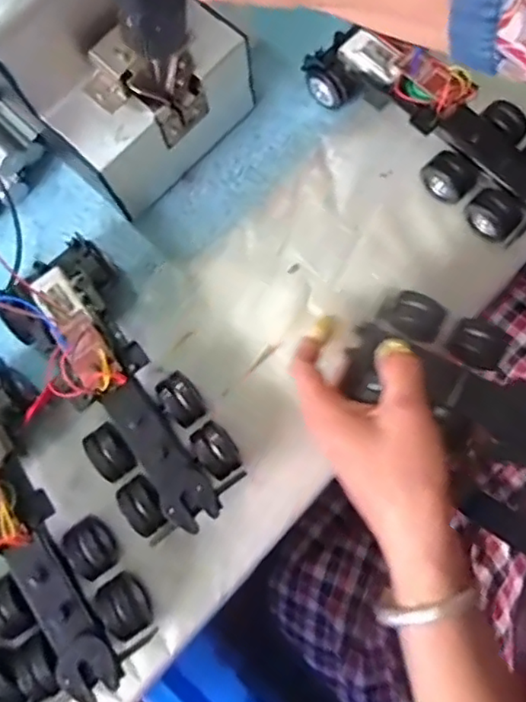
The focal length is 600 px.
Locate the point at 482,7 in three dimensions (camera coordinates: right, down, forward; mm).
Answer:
(99, -156, 253)

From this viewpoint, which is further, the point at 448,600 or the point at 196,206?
the point at 196,206

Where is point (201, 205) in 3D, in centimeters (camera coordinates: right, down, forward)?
(-4.4, -10.8, 41.5)

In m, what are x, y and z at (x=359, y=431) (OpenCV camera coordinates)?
(0.050, 0.038, 0.318)

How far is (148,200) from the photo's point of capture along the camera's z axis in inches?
16.29

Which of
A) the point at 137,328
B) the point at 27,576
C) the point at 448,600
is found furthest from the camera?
the point at 137,328

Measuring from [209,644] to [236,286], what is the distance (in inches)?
13.05

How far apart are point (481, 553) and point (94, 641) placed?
0.283 m

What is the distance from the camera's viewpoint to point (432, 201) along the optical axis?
400mm

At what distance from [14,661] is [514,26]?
16.36 inches

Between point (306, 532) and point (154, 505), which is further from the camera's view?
point (306, 532)

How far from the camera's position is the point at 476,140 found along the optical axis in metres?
0.377

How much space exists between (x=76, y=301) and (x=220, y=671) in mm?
345

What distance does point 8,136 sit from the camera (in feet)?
1.312

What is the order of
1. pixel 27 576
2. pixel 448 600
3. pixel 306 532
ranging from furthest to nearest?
1. pixel 306 532
2. pixel 27 576
3. pixel 448 600

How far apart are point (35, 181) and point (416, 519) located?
0.332 m

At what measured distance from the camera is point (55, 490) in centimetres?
38.6

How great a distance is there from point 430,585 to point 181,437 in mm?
156

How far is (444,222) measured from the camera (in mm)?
398

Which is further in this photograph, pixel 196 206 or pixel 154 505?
pixel 196 206

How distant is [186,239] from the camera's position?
1.356 feet

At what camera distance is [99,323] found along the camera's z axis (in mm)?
367

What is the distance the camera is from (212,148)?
0.418m
